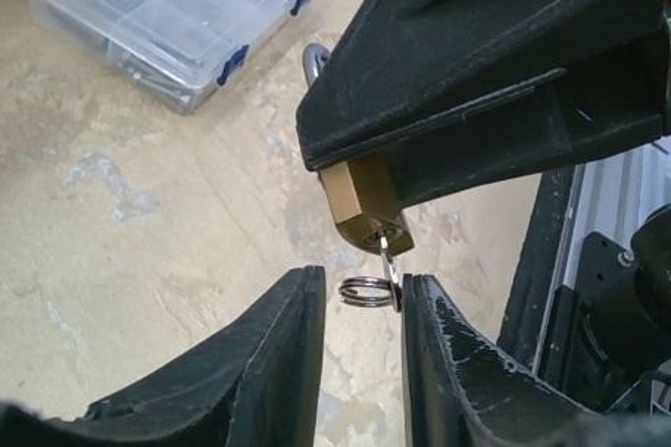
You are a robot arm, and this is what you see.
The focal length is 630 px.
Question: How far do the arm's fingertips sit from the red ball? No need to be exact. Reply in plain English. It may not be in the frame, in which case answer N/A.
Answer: N/A

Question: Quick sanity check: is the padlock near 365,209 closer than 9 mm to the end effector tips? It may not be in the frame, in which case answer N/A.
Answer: No.

